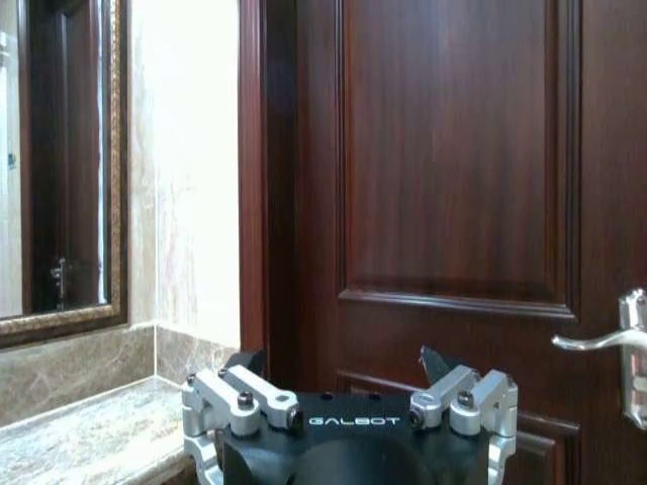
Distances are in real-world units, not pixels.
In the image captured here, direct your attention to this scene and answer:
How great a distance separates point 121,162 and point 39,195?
1044 millimetres

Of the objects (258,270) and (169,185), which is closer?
(258,270)

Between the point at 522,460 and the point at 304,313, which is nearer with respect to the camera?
the point at 522,460

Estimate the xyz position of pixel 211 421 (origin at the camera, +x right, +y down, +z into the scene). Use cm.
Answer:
(-5.1, 5.8, 14.4)

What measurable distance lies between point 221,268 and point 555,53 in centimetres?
74.3

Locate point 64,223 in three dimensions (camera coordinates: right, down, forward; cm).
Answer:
(-124.9, -8.5, 154.6)

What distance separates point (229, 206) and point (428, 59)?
0.507 meters

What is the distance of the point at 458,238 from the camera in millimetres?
599

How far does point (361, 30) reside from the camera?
2.297 ft

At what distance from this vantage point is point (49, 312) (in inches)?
29.56

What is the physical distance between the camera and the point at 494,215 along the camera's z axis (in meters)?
0.564

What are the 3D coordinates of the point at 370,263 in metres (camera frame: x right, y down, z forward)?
(0.094, 0.024, 0.698)

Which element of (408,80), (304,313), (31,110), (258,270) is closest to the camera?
(408,80)

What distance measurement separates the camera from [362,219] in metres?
0.707

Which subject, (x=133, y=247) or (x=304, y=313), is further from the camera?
(x=133, y=247)

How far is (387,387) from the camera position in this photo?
0.671 metres

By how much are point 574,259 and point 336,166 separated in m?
0.460

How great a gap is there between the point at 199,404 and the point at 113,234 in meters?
0.875

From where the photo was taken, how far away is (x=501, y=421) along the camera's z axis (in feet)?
0.507

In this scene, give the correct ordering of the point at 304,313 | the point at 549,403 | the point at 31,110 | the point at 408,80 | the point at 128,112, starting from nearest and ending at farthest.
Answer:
the point at 549,403 → the point at 408,80 → the point at 304,313 → the point at 128,112 → the point at 31,110

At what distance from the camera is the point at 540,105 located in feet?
1.719

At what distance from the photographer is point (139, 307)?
936 millimetres

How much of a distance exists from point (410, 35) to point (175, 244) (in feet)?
2.390
